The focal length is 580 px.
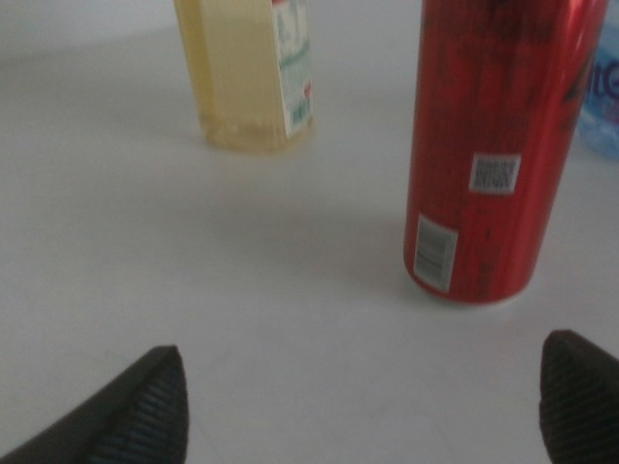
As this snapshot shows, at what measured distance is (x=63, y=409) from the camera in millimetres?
216

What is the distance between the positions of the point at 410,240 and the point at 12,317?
6.63 inches

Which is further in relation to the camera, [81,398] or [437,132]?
[81,398]

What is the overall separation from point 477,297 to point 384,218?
7.9 centimetres

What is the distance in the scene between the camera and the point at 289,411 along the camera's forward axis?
0.209 meters

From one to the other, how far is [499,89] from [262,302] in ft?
0.436

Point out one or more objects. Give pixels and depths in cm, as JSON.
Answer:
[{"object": "can", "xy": [493, 154], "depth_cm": 18.7}]

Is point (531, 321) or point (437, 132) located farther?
point (531, 321)

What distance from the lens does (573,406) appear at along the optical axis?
0.099 metres

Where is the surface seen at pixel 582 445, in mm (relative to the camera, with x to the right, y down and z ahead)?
(47, 37, 97)

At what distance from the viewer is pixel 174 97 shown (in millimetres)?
411

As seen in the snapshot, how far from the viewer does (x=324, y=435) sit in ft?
0.659

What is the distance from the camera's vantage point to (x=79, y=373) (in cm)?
22.8

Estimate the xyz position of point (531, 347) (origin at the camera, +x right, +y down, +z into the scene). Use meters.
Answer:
(0.088, 0.046, 0.226)

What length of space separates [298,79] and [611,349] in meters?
0.214

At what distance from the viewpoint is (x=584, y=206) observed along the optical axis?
29.3 cm

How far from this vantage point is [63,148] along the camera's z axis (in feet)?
1.184

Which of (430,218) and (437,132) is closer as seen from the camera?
(437,132)
